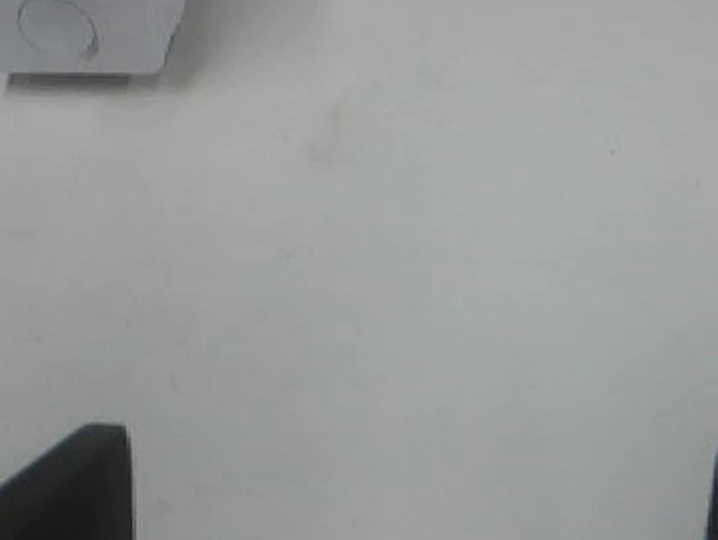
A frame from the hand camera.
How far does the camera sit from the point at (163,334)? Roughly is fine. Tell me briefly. I'd estimate 439 mm.
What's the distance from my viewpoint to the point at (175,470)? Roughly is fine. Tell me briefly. I'd say 399 mm.
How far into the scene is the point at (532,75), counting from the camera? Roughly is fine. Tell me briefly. Close to 532 mm.
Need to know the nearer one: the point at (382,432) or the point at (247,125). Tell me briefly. The point at (382,432) is closer to the camera.
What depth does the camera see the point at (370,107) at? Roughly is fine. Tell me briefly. Looks like 521 mm.
